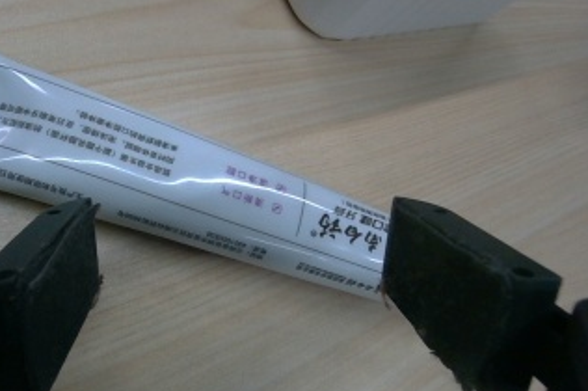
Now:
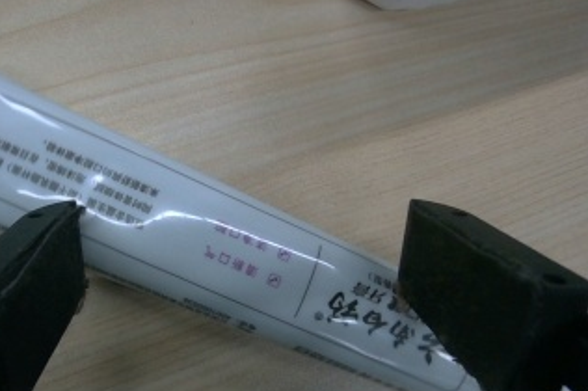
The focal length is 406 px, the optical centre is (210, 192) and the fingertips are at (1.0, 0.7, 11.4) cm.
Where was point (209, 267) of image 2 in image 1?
[226, 202]
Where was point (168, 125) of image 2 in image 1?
[174, 107]
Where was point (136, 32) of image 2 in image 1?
[141, 36]
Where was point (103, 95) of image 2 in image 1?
[116, 80]
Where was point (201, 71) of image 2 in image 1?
[195, 69]
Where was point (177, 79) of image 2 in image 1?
[176, 74]
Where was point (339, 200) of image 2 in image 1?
[307, 172]
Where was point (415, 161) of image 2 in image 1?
[357, 146]
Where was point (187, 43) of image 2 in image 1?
[182, 48]
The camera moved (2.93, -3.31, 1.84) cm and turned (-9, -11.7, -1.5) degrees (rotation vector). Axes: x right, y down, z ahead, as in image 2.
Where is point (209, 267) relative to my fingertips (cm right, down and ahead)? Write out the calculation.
In image 1: (226, 202)
Lens distortion: small
Corrected for the turn = (226, 202) rotated by (9, 11.7, 1.5) degrees = (312, 139)
Parallax in y = 139 - 267 = -128 px
Pixels from centre = 139 - 192 = -53 px
Depth = (focal length * move down - pixels from centre * move ahead) / parallax = (406 * (-3.31) - (-53) * 1.84) / (-128) = (-1343.86 - (-97.52)) / (-128) = -1246.34 / (-128) = 9.7 cm
Right of the camera = (x - centre x) * depth / focal length = (209 - 210) * 9.7 / 406 = 0.0 cm
Down from the camera = (y - centre y) * depth / focal length = (267 - 192) * 9.7 / 406 = 1.8 cm
Offset = (right, down, depth) - fingertips = (0.0, 1.8, 9.7) - (1.0, 0.7, 11.4) = (-1.0, 1.1, -1.7) cm
Would closing now pinch that exact spot? yes
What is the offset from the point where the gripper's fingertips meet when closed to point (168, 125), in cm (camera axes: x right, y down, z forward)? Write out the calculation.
In image 1: (174, 107)
Lens distortion: small
Corrected for the turn = (174, 107) rotated by (9, 11.7, 1.5) degrees = (261, 37)
Parallax in x = 261 - 168 = 93 px
Pixels from centre = 261 - 210 = 51 px
Depth = (focal length * move right - pixels from centre * move ahead) / parallax = (406 * 2.93 - 51 * 1.84) / 93 = (1189.58 - 93.84) / 93 = 1095.74 / 93 = 11.8 cm
Right of the camera = (x - centre x) * depth / focal length = (168 - 210) * 11.8 / 406 = -1.2 cm
Down from the camera = (y - centre y) * depth / focal length = (125 - 192) * 11.8 / 406 = -1.9 cm
Offset = (right, down, depth) - fingertips = (-1.2, -1.9, 11.8) - (1.0, 0.7, 11.4) = (-2.2, -2.6, 0.4) cm
Would closing now pinch that exact spot? no
